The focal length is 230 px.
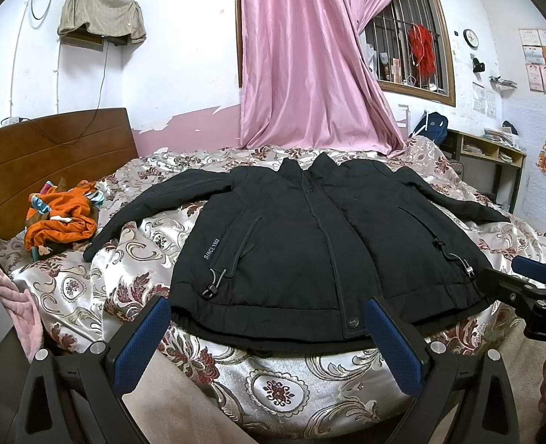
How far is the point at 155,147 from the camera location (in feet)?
5.042

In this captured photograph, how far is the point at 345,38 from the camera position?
1107 mm

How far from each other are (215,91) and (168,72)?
1.317 ft

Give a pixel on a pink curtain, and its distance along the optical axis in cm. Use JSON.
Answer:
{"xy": [308, 80], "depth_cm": 132.4}

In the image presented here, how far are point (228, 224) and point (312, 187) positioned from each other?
38.2 centimetres

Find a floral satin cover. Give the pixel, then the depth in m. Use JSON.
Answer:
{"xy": [279, 384], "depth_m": 0.224}

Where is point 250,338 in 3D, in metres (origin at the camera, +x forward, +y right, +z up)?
(0.234, -0.024, -0.127)

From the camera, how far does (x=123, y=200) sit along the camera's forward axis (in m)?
0.755

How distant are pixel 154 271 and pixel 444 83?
2.270 m

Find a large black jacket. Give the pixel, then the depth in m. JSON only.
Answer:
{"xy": [308, 239], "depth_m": 0.356}

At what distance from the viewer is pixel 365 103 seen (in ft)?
4.329

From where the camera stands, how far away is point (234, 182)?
594 mm

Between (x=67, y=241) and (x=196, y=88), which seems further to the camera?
(x=196, y=88)

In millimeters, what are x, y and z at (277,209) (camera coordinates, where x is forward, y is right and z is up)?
(497, 10, 26)

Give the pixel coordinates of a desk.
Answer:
(487,156)

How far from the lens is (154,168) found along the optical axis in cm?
126.7

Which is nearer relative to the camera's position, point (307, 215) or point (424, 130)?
point (307, 215)

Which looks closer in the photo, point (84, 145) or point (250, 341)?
point (250, 341)

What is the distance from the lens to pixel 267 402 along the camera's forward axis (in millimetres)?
212

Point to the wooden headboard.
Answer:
[43,153]

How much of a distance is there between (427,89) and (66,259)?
2.304m

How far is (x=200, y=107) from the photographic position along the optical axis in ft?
4.695
